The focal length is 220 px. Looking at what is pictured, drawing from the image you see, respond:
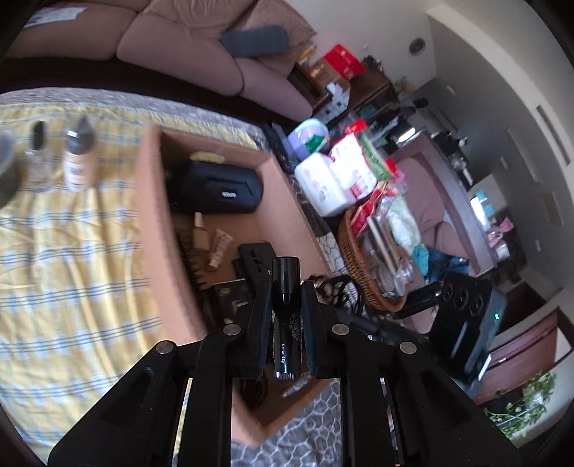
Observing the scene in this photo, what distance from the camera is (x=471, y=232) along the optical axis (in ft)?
4.89

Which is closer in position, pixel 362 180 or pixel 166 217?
pixel 166 217

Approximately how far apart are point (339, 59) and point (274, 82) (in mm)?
1117

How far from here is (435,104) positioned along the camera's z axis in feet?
9.09

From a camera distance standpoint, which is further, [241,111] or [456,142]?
[456,142]

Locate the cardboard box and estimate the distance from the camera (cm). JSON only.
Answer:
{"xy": [154, 230], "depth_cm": 17.8}

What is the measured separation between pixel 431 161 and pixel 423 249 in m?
0.89

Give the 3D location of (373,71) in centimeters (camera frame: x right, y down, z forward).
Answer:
(97.4, -176.2, 183.4)

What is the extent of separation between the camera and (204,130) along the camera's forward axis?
16.60 inches

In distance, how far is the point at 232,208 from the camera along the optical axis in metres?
0.35

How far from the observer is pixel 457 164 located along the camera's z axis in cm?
157.8

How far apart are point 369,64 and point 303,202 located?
2.38 m

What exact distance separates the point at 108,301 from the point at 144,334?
0.175 feet

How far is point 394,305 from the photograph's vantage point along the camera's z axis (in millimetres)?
553

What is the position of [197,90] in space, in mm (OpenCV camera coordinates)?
(-386, -619, 774)

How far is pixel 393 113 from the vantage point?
8.212 feet

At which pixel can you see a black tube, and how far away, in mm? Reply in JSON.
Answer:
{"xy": [286, 316], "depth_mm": 111}

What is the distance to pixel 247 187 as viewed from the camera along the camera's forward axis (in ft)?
1.16

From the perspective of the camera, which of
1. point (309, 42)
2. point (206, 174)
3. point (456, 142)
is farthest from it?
point (456, 142)
